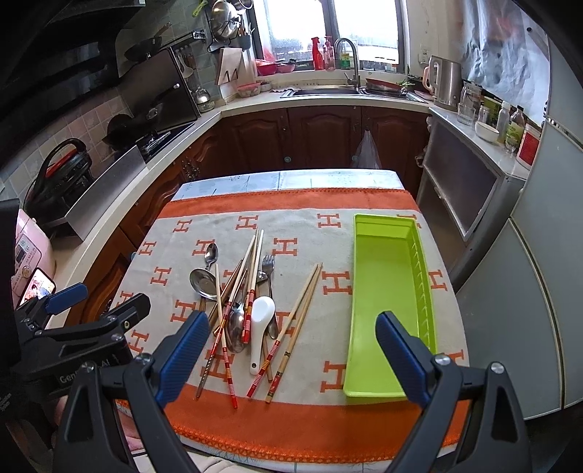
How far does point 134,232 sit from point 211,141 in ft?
2.06

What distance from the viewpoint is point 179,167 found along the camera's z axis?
0.73 m

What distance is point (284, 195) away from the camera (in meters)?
0.52

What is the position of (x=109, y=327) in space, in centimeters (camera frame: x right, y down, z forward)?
(-10.8, 4.6, 9.3)

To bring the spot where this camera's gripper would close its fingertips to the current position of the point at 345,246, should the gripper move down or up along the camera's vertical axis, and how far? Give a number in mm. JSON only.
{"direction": "up", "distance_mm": 44}

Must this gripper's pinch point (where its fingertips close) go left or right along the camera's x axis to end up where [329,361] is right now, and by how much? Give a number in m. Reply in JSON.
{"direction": "right", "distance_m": 0.049}

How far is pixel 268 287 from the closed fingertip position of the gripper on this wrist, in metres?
0.24

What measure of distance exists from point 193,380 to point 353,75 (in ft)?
5.33

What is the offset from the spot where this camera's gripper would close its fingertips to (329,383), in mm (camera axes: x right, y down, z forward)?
(47, 136, 121)

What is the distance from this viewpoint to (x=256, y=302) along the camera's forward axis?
0.33 m

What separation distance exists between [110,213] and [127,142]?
485 mm

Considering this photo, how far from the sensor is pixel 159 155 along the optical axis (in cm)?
64.4

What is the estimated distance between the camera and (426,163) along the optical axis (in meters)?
0.94

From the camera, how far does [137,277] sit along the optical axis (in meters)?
0.41

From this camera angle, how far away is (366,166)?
1056mm

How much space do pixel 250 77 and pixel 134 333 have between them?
155.3cm

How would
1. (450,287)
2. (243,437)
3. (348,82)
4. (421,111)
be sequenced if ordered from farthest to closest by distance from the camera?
(348,82), (421,111), (450,287), (243,437)

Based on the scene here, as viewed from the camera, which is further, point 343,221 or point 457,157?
point 457,157

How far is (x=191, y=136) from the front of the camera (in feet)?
2.46

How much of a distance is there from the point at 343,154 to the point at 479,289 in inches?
35.77

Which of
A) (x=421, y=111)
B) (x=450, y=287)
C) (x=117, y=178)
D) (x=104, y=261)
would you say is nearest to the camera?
(x=450, y=287)

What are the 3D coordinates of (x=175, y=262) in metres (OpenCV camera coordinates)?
(-0.247, 0.025, 0.422)

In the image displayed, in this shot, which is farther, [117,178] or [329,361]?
[117,178]

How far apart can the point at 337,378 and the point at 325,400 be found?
0.03 metres

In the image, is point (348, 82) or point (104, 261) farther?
point (348, 82)

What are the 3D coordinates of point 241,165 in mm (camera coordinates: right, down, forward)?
(-293, -494, 1191)

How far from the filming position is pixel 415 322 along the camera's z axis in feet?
0.93
